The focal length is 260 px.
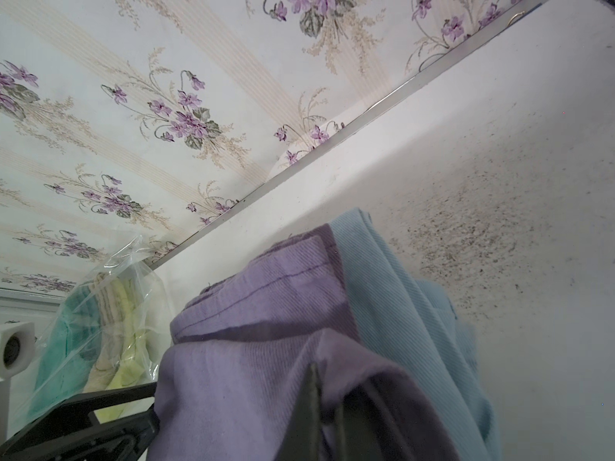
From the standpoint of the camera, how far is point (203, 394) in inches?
7.17

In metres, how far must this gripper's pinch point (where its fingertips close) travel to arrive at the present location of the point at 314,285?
0.040

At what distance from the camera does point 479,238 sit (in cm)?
18.6

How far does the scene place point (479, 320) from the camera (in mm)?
170

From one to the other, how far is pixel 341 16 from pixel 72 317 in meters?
0.624

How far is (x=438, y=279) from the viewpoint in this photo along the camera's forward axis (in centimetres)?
19.6

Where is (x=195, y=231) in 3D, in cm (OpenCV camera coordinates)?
(-22.5, 0.2, 54.5)

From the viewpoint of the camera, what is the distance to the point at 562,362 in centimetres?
13.8

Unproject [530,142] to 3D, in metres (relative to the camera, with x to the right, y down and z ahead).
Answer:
(0.169, -0.062, 0.184)

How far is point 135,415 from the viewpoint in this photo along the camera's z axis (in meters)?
0.205

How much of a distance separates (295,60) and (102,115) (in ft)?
0.831

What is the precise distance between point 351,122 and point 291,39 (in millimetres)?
115

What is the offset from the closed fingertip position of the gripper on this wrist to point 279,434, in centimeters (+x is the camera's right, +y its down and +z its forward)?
(-2.0, 4.2, 3.2)

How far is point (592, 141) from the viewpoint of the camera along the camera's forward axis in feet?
0.526

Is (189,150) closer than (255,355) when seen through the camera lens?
No

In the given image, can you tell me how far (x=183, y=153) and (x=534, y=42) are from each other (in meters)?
0.420

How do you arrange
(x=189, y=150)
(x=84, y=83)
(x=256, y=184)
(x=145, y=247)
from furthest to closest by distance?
(x=145, y=247) > (x=256, y=184) > (x=189, y=150) > (x=84, y=83)

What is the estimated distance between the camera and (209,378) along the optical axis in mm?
178

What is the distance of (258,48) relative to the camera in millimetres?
283

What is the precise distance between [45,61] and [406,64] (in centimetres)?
39.3

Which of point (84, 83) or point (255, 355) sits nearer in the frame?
point (255, 355)

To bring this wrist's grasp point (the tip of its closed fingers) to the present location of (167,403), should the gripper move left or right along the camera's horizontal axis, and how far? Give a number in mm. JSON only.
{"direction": "left", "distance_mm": 117}

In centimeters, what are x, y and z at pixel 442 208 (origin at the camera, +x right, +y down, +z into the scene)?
(11.5, -1.7, 21.2)

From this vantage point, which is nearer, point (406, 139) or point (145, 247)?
point (406, 139)

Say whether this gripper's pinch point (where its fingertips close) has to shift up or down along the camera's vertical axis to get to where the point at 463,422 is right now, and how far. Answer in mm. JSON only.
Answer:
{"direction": "down", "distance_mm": 21}

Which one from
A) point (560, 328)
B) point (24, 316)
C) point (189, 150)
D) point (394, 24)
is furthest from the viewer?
point (24, 316)

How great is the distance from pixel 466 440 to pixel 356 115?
1.083 feet
